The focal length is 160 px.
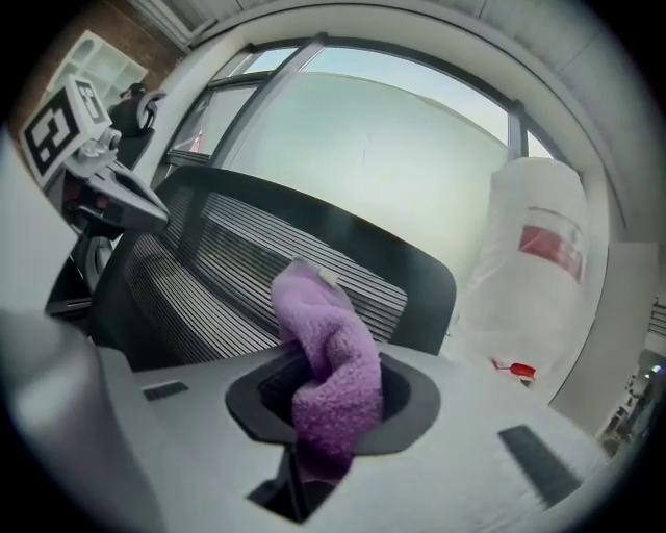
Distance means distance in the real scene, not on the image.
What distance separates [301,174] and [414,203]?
0.598 m

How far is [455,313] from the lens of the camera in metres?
0.688

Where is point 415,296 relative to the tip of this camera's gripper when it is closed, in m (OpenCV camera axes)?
(0.085, -0.020, 0.033)

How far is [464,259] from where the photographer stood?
664mm

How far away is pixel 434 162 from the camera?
25.67 inches

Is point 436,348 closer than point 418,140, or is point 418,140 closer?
point 436,348

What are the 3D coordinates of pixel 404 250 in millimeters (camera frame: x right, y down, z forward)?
(67, -12, 144)

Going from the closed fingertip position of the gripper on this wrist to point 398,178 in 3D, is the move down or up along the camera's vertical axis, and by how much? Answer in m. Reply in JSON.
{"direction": "up", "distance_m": 0.466}

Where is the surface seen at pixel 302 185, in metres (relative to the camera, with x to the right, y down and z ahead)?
(-0.170, -0.401, 0.765)

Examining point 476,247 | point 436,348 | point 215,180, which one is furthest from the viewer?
point 476,247

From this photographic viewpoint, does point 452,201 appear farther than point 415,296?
Yes

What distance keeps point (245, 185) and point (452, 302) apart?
29.2 centimetres

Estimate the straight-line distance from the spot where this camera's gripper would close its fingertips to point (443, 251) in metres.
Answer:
0.796

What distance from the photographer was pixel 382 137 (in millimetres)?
683

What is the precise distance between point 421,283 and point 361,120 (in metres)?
0.982

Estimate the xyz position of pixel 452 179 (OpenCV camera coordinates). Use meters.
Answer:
(0.606, -0.428, 0.644)

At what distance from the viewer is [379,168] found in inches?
27.55

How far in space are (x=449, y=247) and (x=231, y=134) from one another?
1393mm

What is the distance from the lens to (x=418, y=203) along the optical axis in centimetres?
68.3

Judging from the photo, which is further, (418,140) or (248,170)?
(248,170)

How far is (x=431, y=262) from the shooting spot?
0.439ft

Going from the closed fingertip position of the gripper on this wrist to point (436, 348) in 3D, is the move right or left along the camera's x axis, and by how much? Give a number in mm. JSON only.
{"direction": "right", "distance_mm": 103}

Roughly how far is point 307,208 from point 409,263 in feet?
0.414

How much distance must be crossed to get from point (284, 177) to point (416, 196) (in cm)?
69.5

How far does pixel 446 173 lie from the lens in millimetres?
646

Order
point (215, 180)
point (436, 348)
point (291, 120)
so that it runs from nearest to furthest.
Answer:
1. point (436, 348)
2. point (215, 180)
3. point (291, 120)

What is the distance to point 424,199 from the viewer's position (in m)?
0.678
